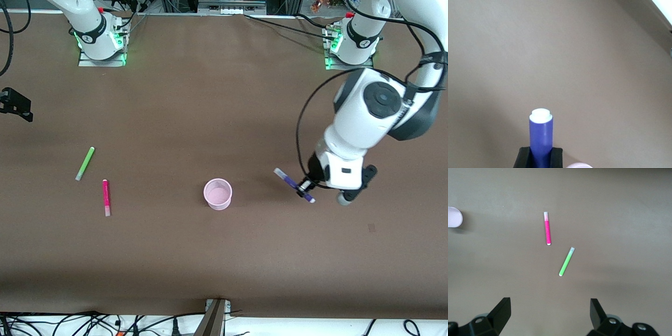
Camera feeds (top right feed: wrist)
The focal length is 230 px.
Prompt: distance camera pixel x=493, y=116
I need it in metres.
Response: 0.400 m

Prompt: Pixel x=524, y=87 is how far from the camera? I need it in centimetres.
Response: 40.9 cm

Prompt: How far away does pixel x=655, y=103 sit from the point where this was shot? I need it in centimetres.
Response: 48.6 cm

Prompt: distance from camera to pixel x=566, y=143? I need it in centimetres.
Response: 44.3 cm

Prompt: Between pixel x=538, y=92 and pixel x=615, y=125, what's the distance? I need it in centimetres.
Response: 17.4 cm

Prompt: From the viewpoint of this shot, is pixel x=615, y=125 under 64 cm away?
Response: yes

